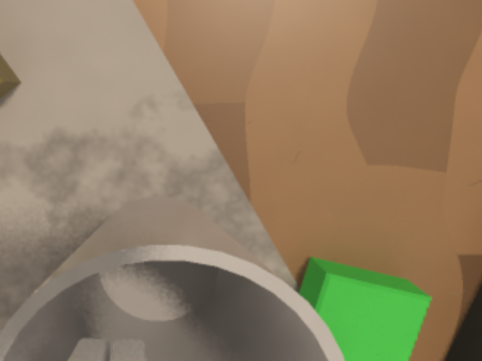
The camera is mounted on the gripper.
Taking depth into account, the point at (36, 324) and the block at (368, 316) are 127mm apart.
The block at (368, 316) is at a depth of 205mm.
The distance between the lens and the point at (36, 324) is 121mm.
